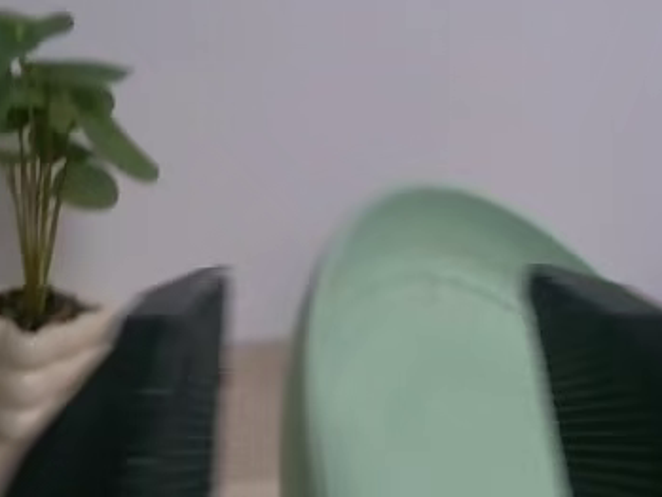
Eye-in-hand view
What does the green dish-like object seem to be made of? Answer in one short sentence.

It seems to be made of smooth plastic or glazed ceramic.

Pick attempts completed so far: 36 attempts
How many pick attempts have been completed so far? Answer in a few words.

36 attempts

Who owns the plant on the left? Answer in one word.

Unknown

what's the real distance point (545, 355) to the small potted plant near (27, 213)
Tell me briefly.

Measured in 3D, the distance from point (545, 355) to the small potted plant near (27, 213) is 460 mm.

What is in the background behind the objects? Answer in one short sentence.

There is a plain, pale wall behind them.

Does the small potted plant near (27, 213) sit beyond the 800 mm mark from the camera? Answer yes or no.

no

